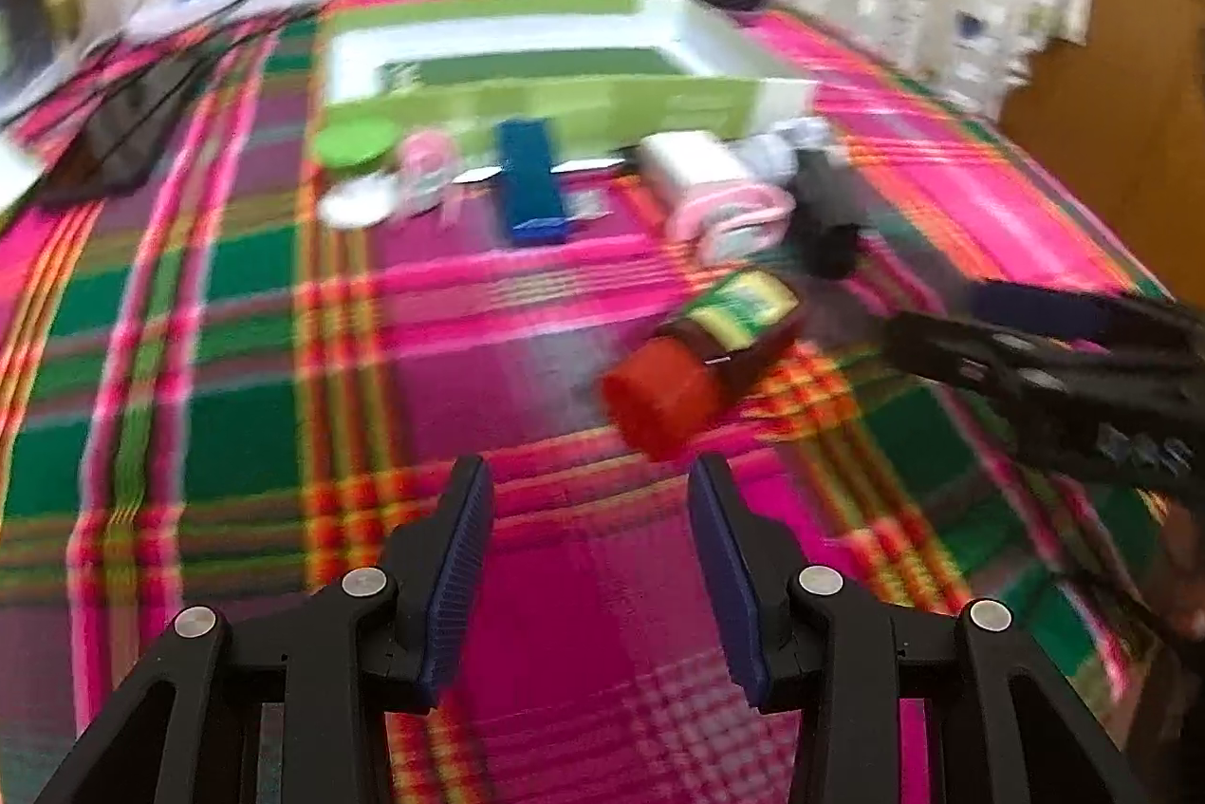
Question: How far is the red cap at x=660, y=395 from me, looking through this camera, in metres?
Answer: 0.134 metres.

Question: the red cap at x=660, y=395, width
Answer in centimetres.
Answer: 2.7 centimetres.

